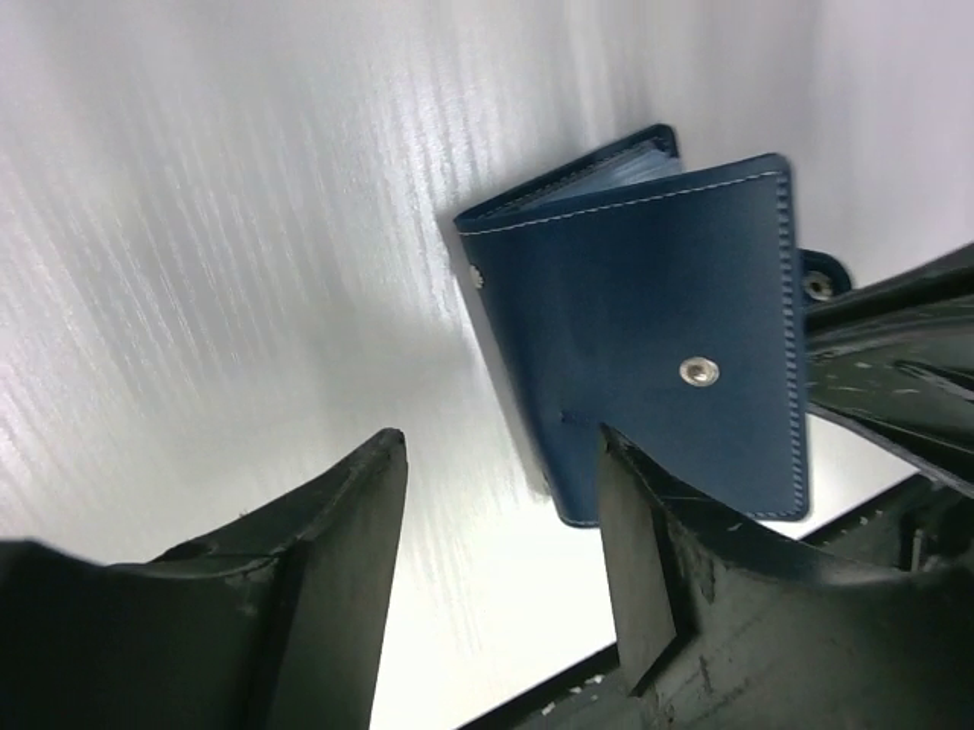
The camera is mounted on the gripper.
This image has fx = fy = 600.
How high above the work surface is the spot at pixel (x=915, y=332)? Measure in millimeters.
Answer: 76 mm.
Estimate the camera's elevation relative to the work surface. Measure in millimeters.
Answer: 156 mm.
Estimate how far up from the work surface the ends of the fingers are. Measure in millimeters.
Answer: 33 mm.
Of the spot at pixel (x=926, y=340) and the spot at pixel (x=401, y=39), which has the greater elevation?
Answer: The spot at pixel (x=926, y=340).
